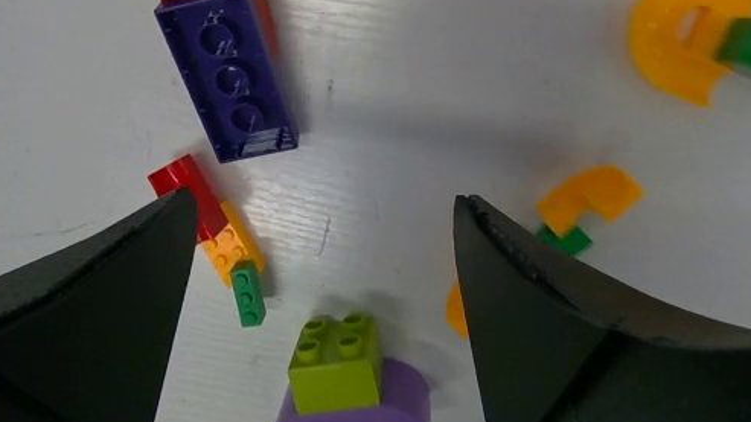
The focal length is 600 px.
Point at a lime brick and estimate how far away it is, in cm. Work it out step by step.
Position in the image: (337, 360)
Endpoints: (330, 317), (340, 408)
Apparent size = √((340 − 330)² + (408 − 317)²) = 92 px
Real size ≈ 3.7 cm
Distance = focal length × real size ÷ apparent size = 600 × 3.7 ÷ 92 = 24.1 cm
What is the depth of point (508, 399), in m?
0.101
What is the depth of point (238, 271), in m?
0.230
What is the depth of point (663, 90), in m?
0.212
